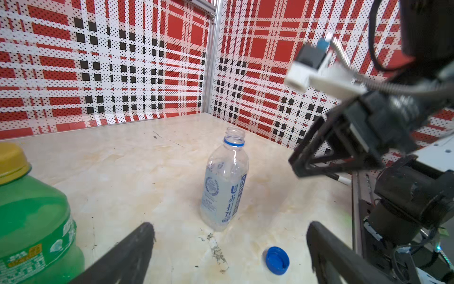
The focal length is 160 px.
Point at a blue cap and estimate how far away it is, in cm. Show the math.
Position in the image: (278, 261)
Opposite edges: (271, 271), (282, 249)
Size in pixels = sqrt((282 - 271)^2 + (271 - 249)^2) = 25 px
Real size: about 3.4 cm
Distance from the camera = focal length * real size / size in pixels = 160 * 3.4 / 25 = 21.8 cm
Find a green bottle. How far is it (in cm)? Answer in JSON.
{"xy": [41, 256], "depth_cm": 12.4}
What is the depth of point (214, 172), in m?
0.233
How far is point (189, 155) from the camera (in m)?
0.464
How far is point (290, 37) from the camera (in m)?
0.604
